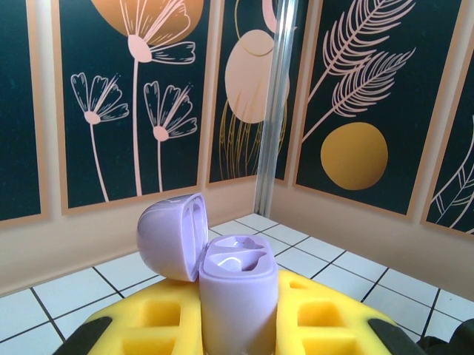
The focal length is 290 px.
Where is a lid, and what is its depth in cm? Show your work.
Position in the image: (172, 231)
Edge pixels: (172, 198), (172, 278)
Size in the image = 278 - 198 = 80 px
Actual size ~ 2.1 cm
Distance = focal length * actual size / size in the image = 290 * 2.1 / 80 = 7.6 cm
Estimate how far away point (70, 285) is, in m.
0.493
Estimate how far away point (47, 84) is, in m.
0.462
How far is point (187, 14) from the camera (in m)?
0.615
